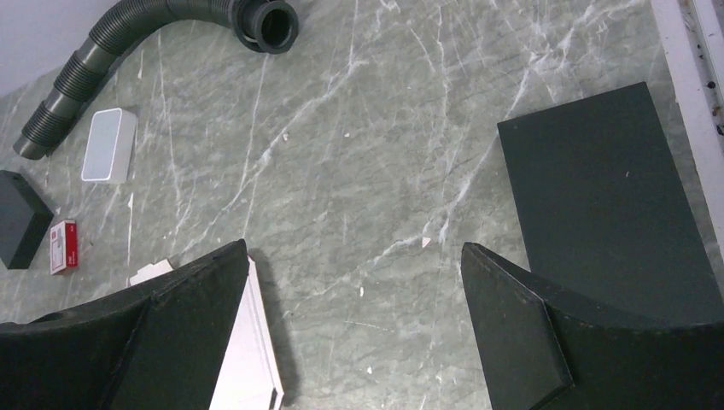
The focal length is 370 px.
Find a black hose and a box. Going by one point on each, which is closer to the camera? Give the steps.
Black hose: at (262, 20), depth ≈ 39.0 cm
Box: at (64, 232), depth ≈ 53.3 cm
Depths: 39.0 < 53.3
Closer: black hose
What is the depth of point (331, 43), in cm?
40.3
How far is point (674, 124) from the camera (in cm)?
26.1
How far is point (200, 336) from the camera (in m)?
0.108
